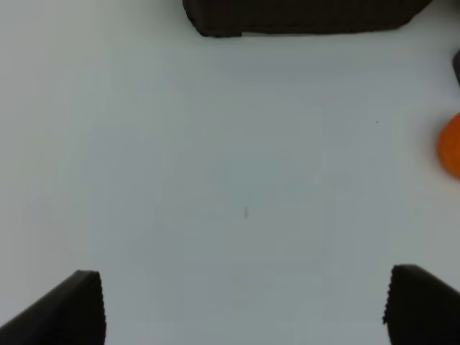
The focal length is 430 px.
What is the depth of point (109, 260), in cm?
39.3
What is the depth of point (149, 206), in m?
0.411
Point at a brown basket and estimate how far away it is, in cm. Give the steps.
Location: (302, 16)
Edge pixels: (188, 19), (411, 19)
Size in the image = 411 - 188 = 223 px
Actual size ≈ 23.5 cm
Depth = focal length · actual size / size in the image = 430 · 23.5 / 223 = 45.3 cm
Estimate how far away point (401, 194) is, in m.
0.432
